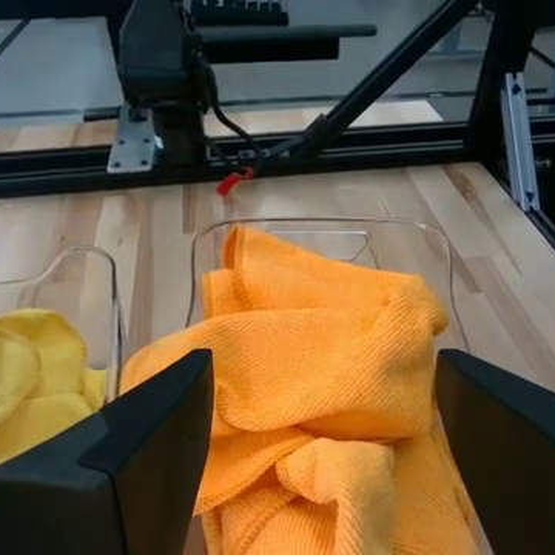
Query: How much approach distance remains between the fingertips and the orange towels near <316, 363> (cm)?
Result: About 12.0cm
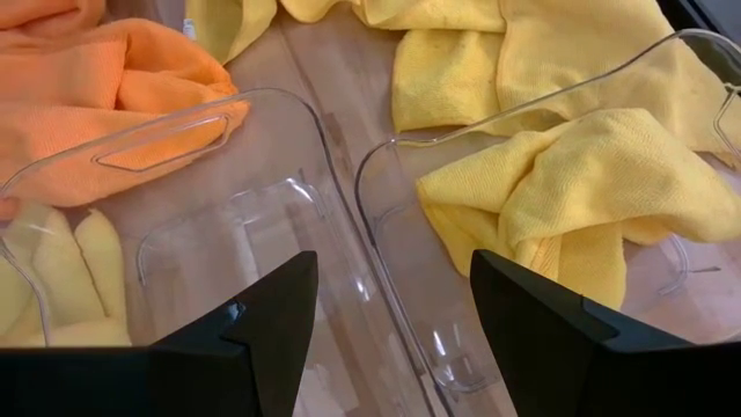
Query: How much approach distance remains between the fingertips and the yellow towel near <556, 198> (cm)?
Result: About 12.6cm
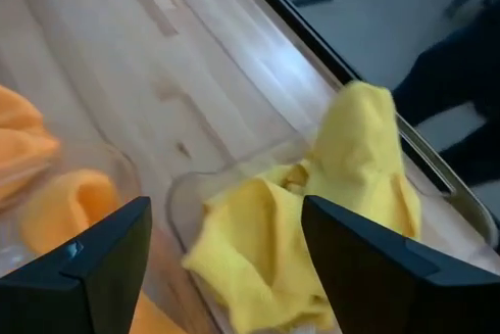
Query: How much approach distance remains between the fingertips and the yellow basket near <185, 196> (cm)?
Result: About 21.5cm
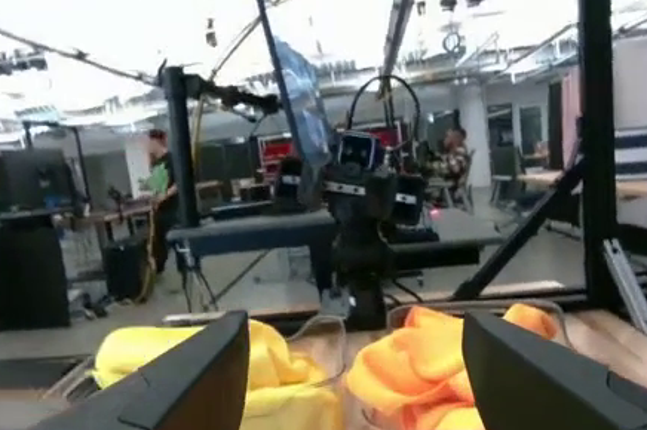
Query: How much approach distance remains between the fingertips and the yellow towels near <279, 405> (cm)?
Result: About 20.1cm
